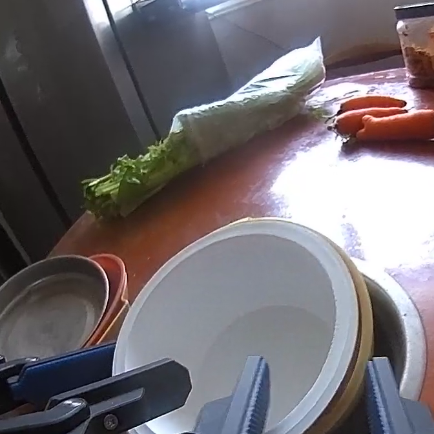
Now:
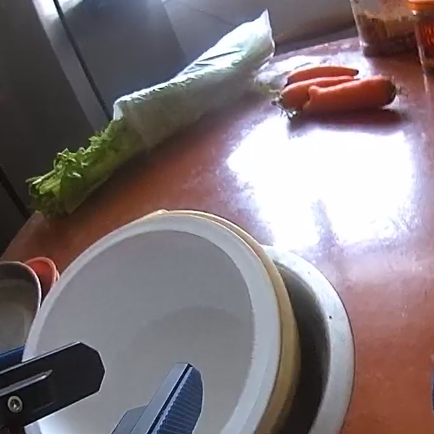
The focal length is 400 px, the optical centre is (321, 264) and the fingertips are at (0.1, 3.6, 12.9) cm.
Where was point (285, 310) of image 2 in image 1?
[364, 307]
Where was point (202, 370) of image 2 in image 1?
[270, 361]
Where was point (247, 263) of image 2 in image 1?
[333, 266]
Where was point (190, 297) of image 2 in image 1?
[279, 292]
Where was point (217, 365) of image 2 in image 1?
[289, 355]
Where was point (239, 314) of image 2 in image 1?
[319, 312]
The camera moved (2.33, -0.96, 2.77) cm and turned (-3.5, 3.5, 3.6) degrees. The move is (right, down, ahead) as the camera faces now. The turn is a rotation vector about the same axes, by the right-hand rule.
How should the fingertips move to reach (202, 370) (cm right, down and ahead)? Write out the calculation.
Match in image 1: (270, 361)
Lens distortion: too large to triangulate
Estimated depth ≈ 14.5 cm
Right of the camera ≈ -4.6 cm
Down from the camera ≈ 4.1 cm
From the fingertips = (right, down, depth) − fingertips = (-4.6, 4.1, 14.5) − (0.1, 3.6, 12.9) = (-4.7, 0.5, 1.6) cm
Between the fingers? maybe
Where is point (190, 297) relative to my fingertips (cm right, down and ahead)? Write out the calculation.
Match in image 1: (279, 292)
Lens distortion: too large to triangulate
Estimated depth ≈ 15.8 cm
Right of the camera ≈ -5.4 cm
Down from the camera ≈ 1.4 cm
From the fingertips = (right, down, depth) − fingertips = (-5.4, 1.4, 15.8) − (0.1, 3.6, 12.9) = (-5.5, -2.2, 2.9) cm
Between the fingers? no
